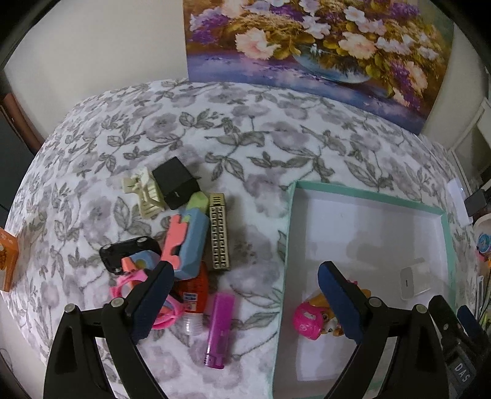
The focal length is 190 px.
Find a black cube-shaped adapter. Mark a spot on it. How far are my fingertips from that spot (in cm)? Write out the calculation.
Where the fingertips would meet: pixel (244, 259), depth ≈ 13.1 cm
Black cube-shaped adapter: pixel (175, 183), depth ≈ 19.8 cm
Ahead = object depth − fingertip depth = 19.8 − 13.1 = 6.7 cm
Right of the fingertips ≈ -7.6 cm
Down from the fingertips ≈ -6.5 cm
Straight-line distance = √(ahead² + right² + down²) = √(6.7² + (-7.6)² + (-6.5)²) = 12.0 cm
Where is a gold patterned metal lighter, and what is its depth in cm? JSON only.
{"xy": [219, 232], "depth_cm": 18.3}
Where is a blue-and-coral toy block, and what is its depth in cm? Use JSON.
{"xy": [189, 242], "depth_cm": 15.5}
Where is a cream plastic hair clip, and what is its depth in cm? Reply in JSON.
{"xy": [144, 193], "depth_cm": 18.7}
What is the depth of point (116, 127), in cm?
29.2
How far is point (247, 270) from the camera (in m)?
0.186
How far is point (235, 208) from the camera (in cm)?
21.6
